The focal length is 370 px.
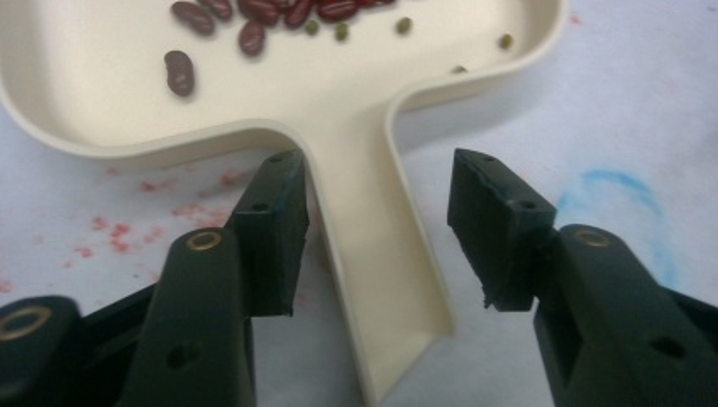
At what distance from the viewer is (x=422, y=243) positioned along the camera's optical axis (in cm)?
11.9

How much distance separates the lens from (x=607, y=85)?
138mm

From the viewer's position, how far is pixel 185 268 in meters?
0.067

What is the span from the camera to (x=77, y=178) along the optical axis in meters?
0.116

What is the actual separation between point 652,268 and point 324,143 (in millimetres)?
119

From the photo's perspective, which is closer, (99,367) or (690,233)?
(99,367)

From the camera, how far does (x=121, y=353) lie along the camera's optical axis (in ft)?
0.209

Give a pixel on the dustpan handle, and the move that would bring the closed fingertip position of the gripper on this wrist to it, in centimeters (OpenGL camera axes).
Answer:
[373,255], offset (0.0, -2.1, -0.9)

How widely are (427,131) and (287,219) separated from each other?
0.068 meters

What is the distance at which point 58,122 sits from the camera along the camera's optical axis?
11.6 centimetres

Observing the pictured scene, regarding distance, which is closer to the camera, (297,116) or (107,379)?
(107,379)

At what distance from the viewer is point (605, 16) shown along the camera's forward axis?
0.479 feet

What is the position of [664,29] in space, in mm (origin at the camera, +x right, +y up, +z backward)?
(123, 70, -147)

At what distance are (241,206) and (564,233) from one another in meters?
0.067

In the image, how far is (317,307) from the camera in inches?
4.41

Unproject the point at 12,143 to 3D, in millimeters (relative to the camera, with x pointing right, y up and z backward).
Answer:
(-111, 19, -117)

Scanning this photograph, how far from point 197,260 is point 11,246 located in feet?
0.279

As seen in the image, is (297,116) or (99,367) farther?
(297,116)
